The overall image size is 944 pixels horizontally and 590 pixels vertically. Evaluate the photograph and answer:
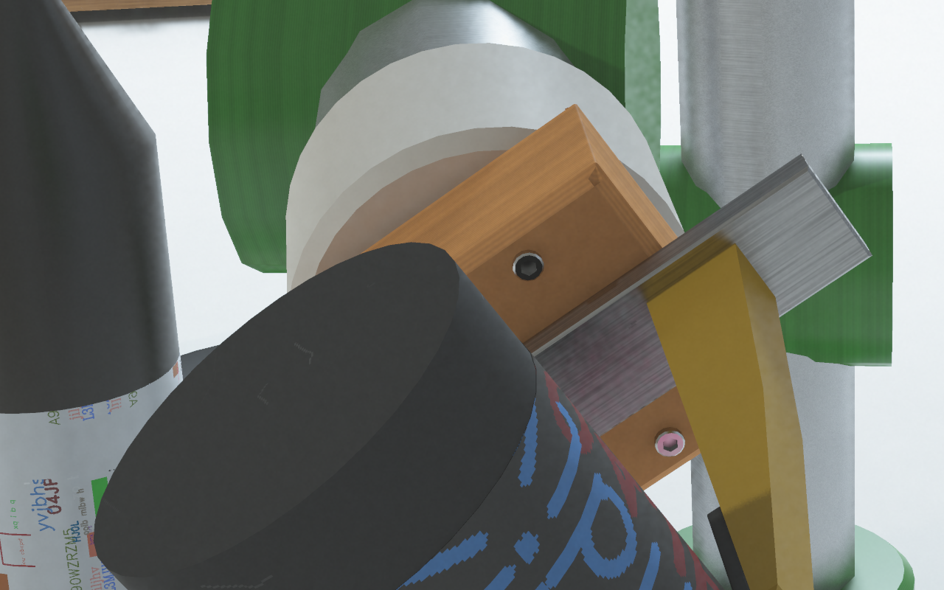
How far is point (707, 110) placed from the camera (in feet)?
2.530

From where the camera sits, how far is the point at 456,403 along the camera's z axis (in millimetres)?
239

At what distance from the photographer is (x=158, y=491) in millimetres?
257

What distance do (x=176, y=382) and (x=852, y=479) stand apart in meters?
0.255

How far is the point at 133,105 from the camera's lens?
2.447ft

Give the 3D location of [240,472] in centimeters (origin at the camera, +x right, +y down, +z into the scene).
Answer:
(-2.6, 2.0, 24.7)

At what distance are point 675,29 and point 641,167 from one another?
1.508 meters

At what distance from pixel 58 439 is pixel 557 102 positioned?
1.252ft

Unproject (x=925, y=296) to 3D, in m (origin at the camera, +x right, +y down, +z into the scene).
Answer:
(0.251, 0.001, 1.231)

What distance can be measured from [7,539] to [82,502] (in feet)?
0.096

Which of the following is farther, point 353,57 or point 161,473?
point 353,57

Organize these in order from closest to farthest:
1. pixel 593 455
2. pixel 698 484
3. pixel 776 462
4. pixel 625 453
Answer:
1. pixel 593 455
2. pixel 776 462
3. pixel 625 453
4. pixel 698 484

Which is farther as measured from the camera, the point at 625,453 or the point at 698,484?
the point at 698,484

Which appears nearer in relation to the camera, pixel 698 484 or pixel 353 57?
pixel 353 57

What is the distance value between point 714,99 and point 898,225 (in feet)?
2.000

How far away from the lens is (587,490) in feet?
0.827

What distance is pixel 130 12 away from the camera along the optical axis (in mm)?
2068

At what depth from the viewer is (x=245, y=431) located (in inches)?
10.02

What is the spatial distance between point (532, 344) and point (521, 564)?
11.3 centimetres

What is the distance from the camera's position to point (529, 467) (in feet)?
0.805

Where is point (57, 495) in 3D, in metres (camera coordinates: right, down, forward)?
(-0.138, 0.067, 0.740)

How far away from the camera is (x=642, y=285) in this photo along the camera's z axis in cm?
34.7

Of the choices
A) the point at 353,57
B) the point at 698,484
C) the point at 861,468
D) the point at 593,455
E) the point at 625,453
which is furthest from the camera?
the point at 861,468
